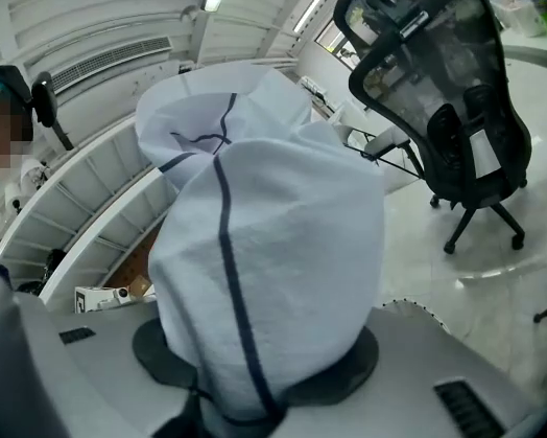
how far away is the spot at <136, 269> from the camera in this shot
0.931 m
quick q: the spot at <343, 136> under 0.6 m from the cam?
No
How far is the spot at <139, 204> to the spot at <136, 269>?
0.599 m
